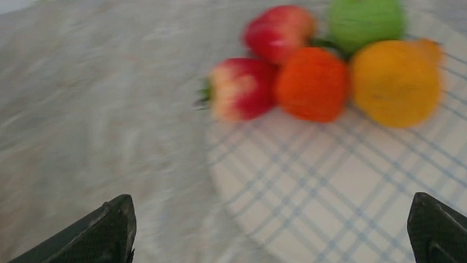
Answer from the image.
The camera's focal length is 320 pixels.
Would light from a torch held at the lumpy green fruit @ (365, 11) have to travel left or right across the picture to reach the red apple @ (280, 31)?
Left.

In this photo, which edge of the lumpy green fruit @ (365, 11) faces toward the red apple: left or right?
Left.

